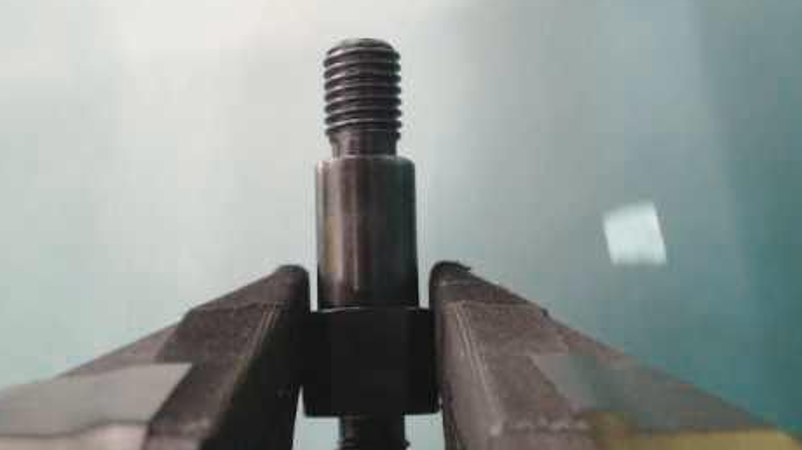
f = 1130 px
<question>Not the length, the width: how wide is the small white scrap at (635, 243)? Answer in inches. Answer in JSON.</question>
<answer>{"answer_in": 0.4}</answer>
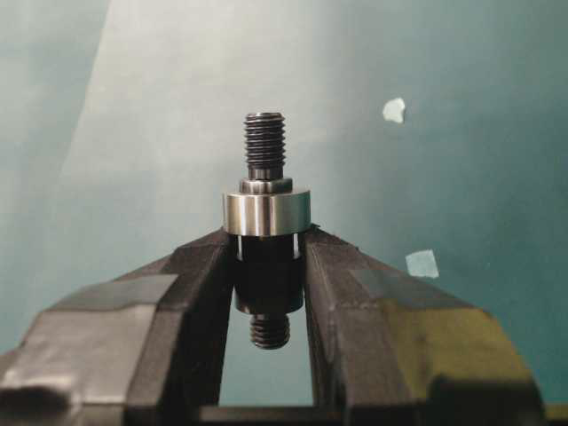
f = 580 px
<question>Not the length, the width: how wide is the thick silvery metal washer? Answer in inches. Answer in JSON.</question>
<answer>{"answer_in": 0.4}</answer>
